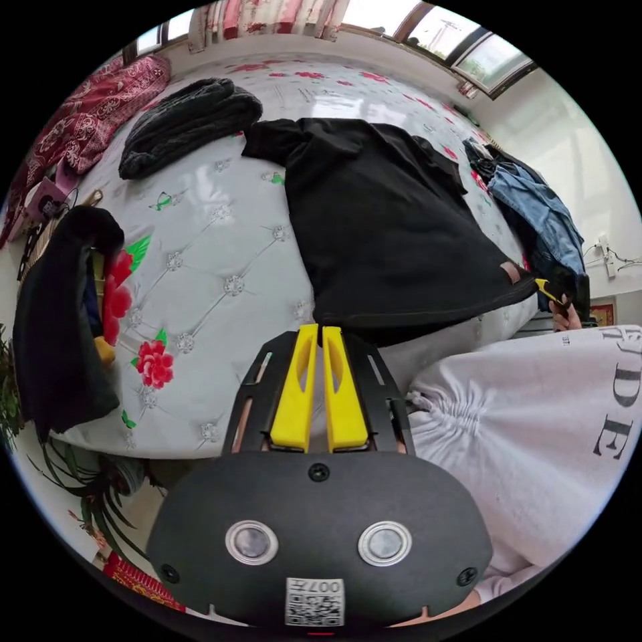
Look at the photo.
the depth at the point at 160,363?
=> 0.289 meters.
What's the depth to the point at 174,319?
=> 0.304 meters.
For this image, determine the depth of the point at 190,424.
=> 0.290 meters.
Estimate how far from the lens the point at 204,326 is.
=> 0.318 meters.
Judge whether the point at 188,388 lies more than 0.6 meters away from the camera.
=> No.
